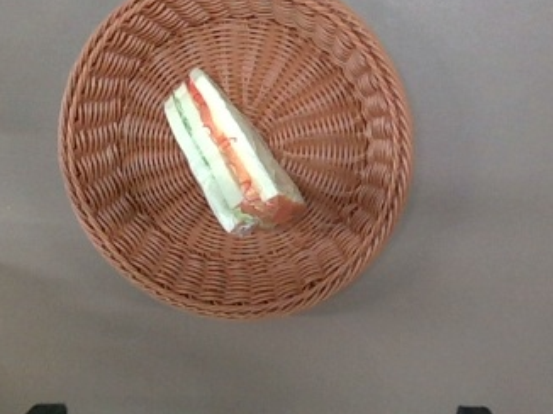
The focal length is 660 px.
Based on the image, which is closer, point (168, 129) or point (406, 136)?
point (406, 136)

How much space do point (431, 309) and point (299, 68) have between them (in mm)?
255

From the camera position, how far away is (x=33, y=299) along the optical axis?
652 mm

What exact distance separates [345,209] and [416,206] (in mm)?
67

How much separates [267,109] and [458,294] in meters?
0.25

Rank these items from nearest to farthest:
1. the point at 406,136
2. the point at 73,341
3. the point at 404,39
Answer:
1. the point at 406,136
2. the point at 404,39
3. the point at 73,341

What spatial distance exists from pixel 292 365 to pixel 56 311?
0.23 m

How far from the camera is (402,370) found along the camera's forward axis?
2.071ft

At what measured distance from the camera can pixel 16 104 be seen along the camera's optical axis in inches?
23.99

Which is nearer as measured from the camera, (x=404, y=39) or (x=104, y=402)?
(x=404, y=39)

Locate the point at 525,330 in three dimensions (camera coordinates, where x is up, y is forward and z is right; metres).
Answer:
(-0.117, 0.610, 0.236)

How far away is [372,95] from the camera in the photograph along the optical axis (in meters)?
0.55

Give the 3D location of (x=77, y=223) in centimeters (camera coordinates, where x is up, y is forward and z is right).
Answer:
(-1.5, 62.9, -18.6)

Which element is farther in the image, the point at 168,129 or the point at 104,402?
the point at 104,402

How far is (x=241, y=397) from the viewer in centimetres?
65.4

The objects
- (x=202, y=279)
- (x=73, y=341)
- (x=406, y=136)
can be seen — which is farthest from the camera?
(x=73, y=341)

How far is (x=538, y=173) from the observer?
0.58 meters

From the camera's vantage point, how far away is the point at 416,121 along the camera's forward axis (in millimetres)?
576

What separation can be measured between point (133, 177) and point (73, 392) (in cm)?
23.5

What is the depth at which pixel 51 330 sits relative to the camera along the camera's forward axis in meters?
0.66

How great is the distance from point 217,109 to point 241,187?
2.97 inches

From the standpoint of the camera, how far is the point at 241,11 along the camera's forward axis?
552 mm

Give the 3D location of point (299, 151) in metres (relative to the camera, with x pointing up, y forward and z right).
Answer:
(0.049, 0.583, 0.021)
